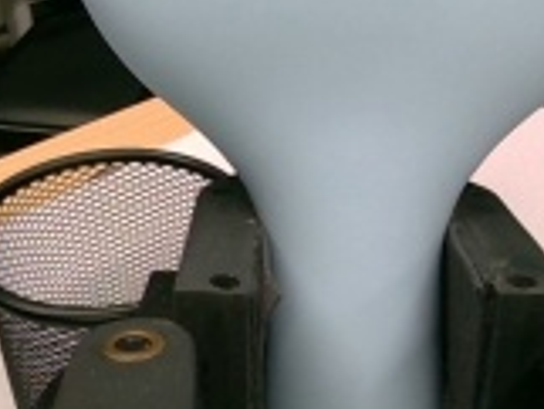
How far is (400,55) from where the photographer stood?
0.086 meters

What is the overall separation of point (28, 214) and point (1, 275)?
0.023 m

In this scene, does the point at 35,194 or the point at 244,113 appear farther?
the point at 35,194

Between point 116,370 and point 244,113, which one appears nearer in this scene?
point 116,370

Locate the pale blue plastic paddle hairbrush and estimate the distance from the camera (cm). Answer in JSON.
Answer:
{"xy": [356, 35], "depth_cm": 8.6}

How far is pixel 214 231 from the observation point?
94 mm

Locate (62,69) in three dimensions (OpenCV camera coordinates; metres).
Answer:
(-0.306, -0.197, 1.092)

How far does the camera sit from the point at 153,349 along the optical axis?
0.073 m

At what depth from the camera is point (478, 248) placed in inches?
3.51

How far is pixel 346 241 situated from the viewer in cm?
9.2

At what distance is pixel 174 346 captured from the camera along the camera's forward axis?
73 millimetres

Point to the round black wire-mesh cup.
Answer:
[86, 228]

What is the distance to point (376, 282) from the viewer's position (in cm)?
9.2

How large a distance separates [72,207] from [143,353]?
0.649 ft

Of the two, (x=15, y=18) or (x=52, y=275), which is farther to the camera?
(x=15, y=18)

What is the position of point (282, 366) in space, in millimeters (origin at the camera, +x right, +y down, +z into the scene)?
(1, 21, 95)

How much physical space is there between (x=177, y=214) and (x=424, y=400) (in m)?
0.182

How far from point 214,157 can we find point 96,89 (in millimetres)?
635

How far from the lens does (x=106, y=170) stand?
26.2cm
